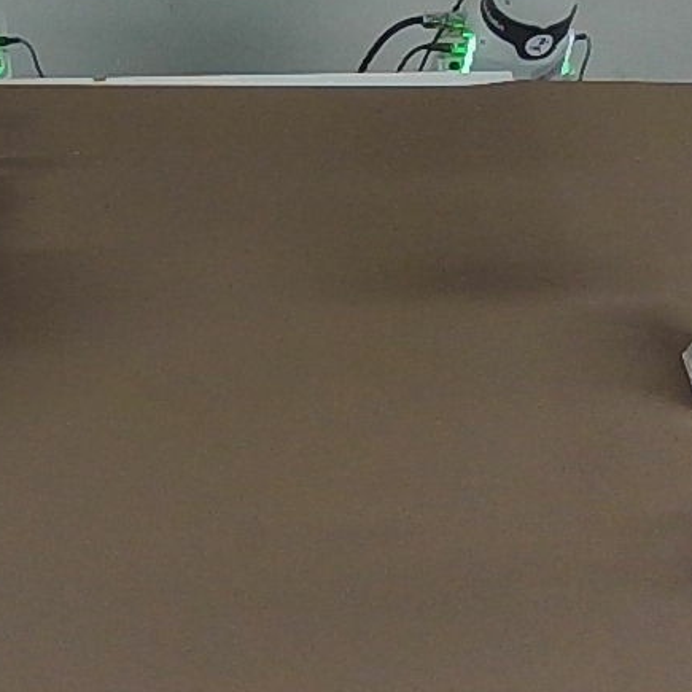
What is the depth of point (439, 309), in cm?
105.3
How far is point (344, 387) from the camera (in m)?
0.995
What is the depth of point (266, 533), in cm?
90.2
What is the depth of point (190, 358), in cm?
101.3
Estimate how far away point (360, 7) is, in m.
1.942
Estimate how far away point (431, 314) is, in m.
1.049
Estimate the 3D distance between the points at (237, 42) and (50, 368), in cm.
117.6
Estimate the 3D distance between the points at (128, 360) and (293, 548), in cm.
25.7
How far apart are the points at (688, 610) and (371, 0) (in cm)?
136.2
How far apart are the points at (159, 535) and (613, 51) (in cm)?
161.3
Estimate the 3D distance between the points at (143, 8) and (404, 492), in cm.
128.4
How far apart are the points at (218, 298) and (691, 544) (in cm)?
51.6
